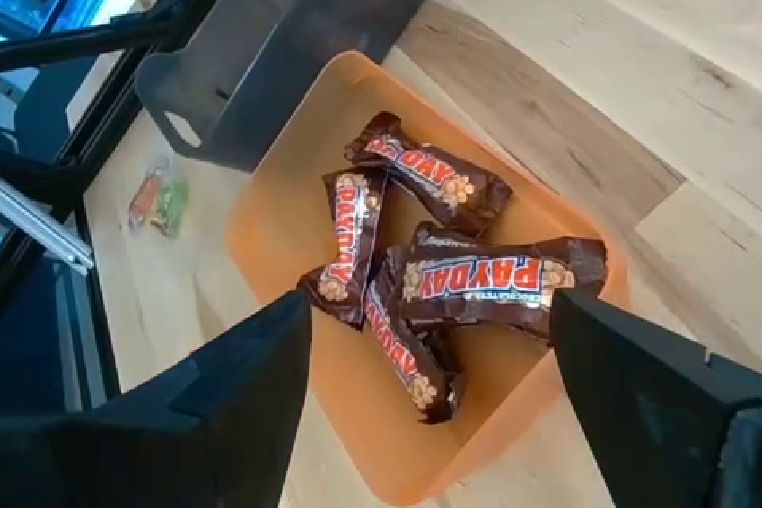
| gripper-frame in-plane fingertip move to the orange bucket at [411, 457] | left: 0.2 centimeters, then down: 11.1 centimeters |
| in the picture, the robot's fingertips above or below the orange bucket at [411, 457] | above |
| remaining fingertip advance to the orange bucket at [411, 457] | 7.1 centimeters |
